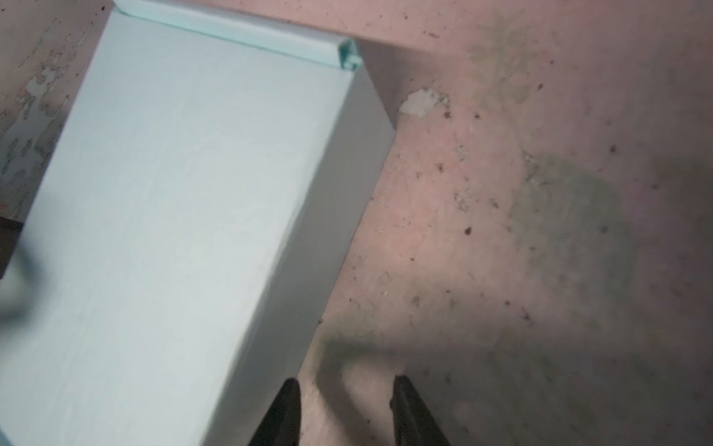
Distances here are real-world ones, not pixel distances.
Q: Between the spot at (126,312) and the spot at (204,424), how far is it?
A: About 42 millimeters
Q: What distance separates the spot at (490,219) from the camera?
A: About 99 millimeters
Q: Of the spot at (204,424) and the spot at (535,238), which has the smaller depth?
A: The spot at (204,424)
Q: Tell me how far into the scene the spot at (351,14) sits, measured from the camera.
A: About 124 millimeters
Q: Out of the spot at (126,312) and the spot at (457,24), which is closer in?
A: The spot at (126,312)
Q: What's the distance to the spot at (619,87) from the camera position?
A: About 95 millimeters
